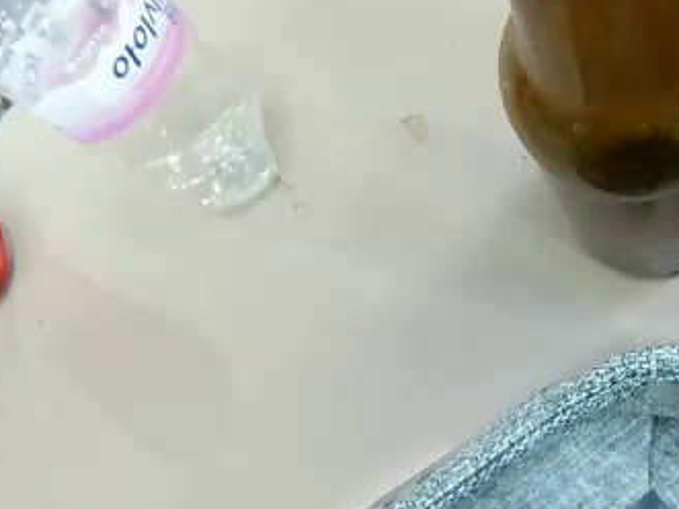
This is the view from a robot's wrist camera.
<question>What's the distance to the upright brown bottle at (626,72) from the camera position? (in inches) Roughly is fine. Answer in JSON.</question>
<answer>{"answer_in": 5}</answer>
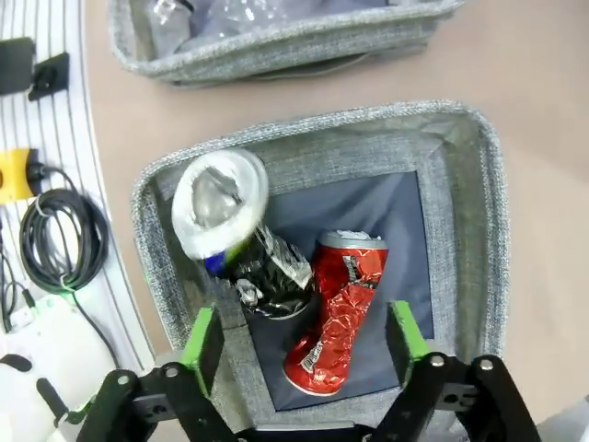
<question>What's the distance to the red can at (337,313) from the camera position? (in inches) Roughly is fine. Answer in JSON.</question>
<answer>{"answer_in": 9}</answer>
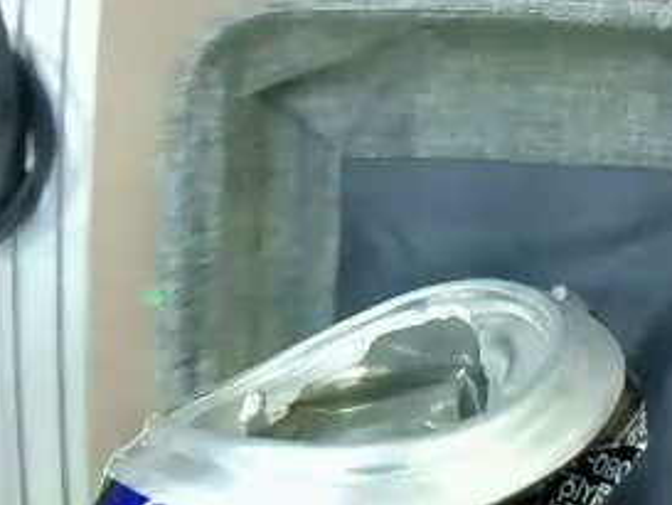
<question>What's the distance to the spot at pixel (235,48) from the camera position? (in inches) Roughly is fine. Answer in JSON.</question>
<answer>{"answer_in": 9}</answer>
